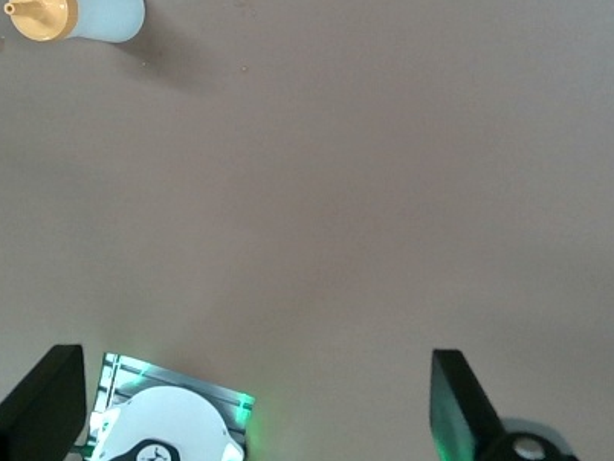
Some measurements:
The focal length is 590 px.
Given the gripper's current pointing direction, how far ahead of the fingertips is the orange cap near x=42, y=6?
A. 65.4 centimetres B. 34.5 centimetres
B
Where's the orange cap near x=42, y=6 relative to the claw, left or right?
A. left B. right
A
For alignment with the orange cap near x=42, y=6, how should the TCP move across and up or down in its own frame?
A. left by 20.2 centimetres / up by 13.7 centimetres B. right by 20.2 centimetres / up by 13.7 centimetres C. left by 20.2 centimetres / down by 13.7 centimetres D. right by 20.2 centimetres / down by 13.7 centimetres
A
